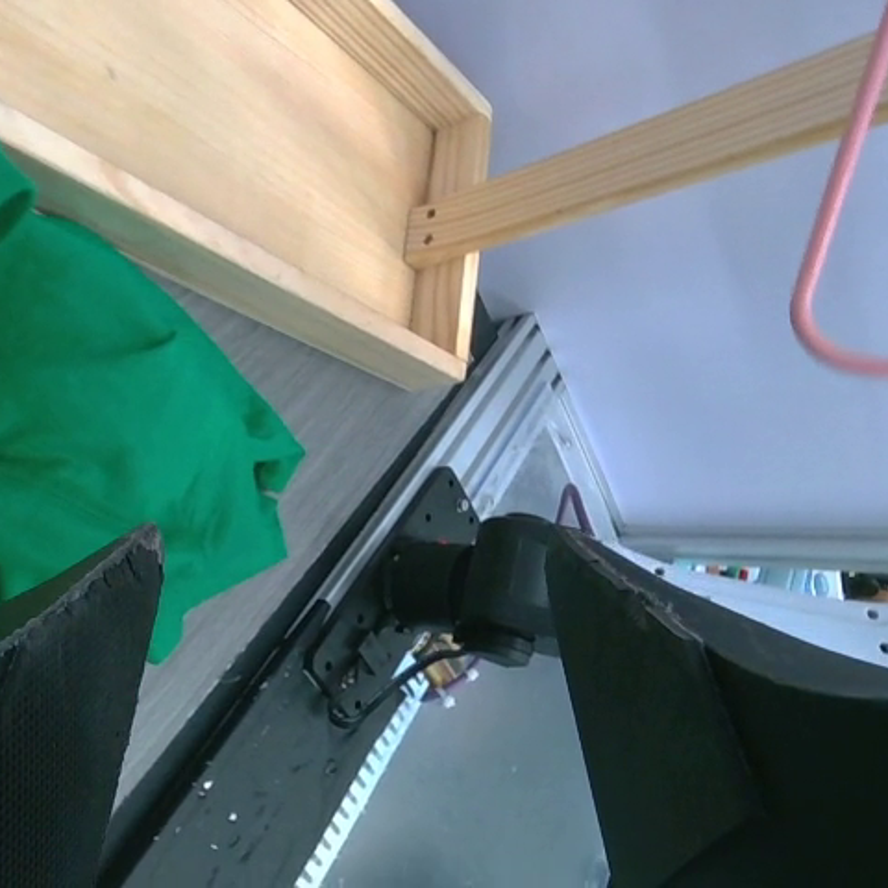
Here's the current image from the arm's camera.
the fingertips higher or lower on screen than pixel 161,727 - Higher
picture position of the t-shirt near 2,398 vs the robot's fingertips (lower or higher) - Higher
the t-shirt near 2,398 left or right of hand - Left
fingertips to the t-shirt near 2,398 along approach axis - 10.3 centimeters
